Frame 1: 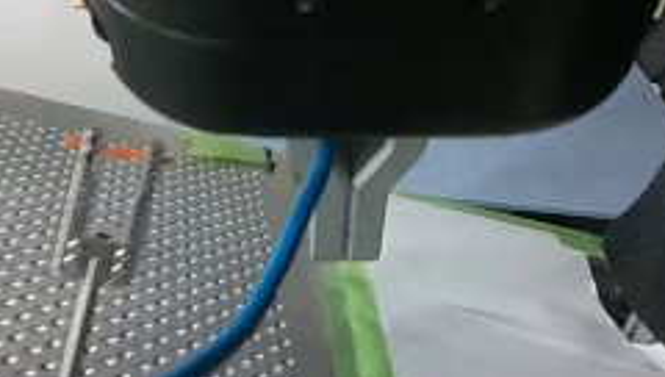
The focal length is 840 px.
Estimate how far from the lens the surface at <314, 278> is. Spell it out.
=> six hundred twenty-three millimetres
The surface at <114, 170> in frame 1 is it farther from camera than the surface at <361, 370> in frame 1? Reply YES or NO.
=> YES
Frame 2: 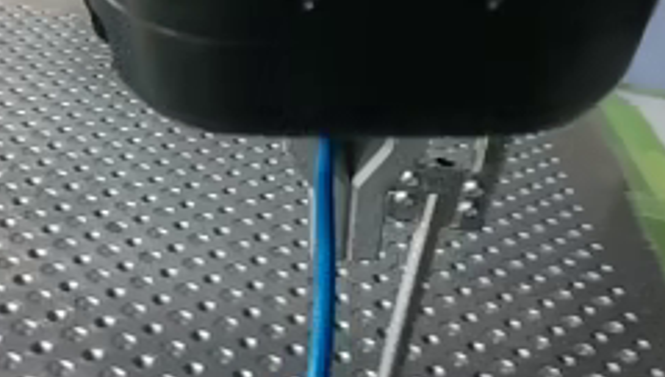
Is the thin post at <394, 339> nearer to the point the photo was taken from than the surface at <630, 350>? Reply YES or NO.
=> YES
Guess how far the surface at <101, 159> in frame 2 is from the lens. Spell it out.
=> four hundred fifty-eight millimetres
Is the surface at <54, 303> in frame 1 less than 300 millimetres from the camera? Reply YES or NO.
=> NO
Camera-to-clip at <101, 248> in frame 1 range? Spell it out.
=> three hundred thirty-three millimetres
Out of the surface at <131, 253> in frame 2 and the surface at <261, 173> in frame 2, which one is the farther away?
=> the surface at <261, 173> in frame 2
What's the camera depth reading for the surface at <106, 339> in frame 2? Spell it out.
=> three hundred thirty-six millimetres
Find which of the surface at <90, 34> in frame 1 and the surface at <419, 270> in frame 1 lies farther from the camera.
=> the surface at <90, 34> in frame 1
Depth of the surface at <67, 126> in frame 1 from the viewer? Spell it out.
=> seven hundred twenty-eight millimetres
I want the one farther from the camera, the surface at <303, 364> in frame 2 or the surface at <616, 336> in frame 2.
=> the surface at <616, 336> in frame 2
